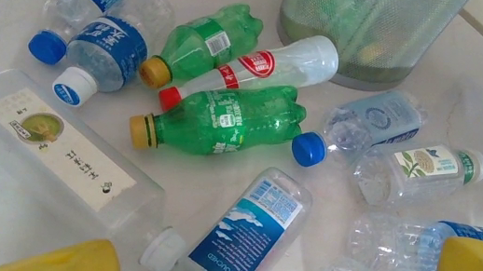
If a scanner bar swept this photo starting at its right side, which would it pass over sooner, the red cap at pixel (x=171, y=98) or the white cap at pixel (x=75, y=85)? the red cap
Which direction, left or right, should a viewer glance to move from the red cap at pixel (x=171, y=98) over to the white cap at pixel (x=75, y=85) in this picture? left
